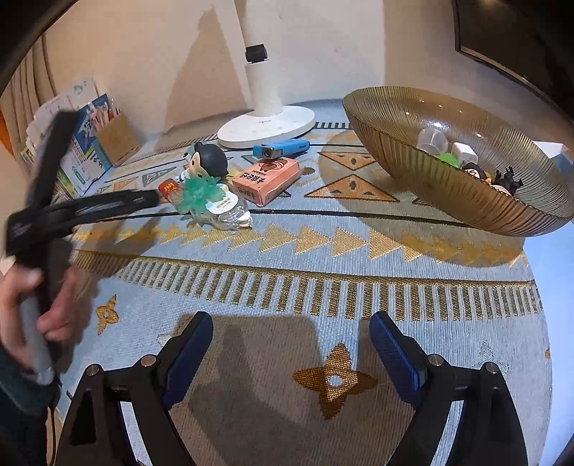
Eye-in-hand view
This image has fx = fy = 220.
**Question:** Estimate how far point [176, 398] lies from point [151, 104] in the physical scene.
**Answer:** 590 mm

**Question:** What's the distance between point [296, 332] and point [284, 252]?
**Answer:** 60 mm

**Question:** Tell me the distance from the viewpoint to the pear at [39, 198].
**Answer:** I'd need a view that shows the pear, and this one doesn't.

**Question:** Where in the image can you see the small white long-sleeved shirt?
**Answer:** No small white long-sleeved shirt in view, so I can't say.

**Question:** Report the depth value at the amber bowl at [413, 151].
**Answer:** 101 mm

